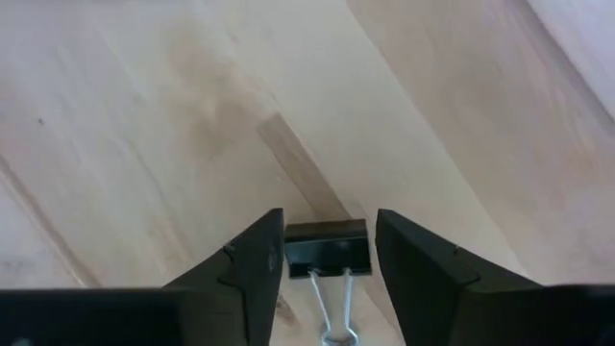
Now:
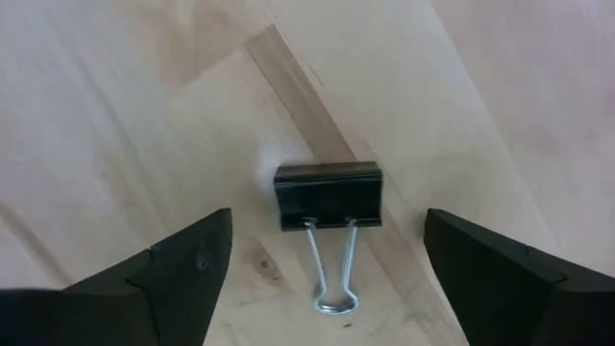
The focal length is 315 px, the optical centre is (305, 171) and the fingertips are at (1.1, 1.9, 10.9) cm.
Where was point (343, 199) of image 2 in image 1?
[339, 252]
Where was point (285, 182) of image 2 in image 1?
[293, 241]
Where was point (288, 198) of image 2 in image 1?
[296, 251]
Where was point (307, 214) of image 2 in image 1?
[312, 265]
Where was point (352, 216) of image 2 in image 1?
[347, 267]
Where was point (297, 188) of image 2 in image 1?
[302, 244]
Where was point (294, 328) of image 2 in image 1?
out of view
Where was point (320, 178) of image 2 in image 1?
[320, 237]
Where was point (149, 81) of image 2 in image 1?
[186, 161]
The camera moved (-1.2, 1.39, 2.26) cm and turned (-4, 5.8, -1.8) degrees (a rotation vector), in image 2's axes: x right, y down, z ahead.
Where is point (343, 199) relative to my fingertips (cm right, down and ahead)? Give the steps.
Same point in image 1: (339, 252)
Lens distortion: small
Corrected for the turn = (339, 252) rotated by (4, -5.8, 1.8) degrees = (305, 229)
Parallax in x = 305 - 343 = -38 px
Pixels from centre = 305 - 305 = 0 px
Depth = (focal length · move right - pixels from centre · move ahead) / parallax = (315 · (-1.2) - 0 · 2.26) / (-38) = (-378 - 0) / (-38) = -378 / (-38) = 9.9 cm
Right of the camera = (x - centre x) · depth / focal length = (343 - 305) · 9.9 / 315 = 1.2 cm
Down from the camera = (y - centre y) · depth / focal length = (199 - 171) · 9.9 / 315 = 0.9 cm
Offset = (right, down, depth) - fingertips = (1.2, 0.9, 9.9) - (1.1, 1.9, 10.9) = (0.1, -1.0, -1.0) cm
Between the fingers? maybe
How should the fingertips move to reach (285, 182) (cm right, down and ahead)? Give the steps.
Same point in image 1: (293, 241)
Lens distortion: small
Corrected for the turn = (293, 241) rotated by (4, -5.8, 1.8) degrees = (259, 218)
Parallax in y = 218 - 182 = 36 px
Pixels from centre = 218 - 171 = 47 px
Depth = (focal length · move down - pixels from centre · move ahead) / parallax = (315 · 1.39 - 47 · 2.26) / 36 = (437.85 - 106.22) / 36 = 331.63 / 36 = 9.2 cm
Right of the camera = (x - centre x) · depth / focal length = (285 - 305) · 9.2 / 315 = -0.6 cm
Down from the camera = (y - centre y) · depth / focal length = (182 - 171) · 9.2 / 315 = 0.3 cm
Offset = (right, down, depth) - fingertips = (-0.6, 0.3, 9.2) - (1.1, 1.9, 10.9) = (-1.7, -1.6, -1.7) cm
Between the fingers? no
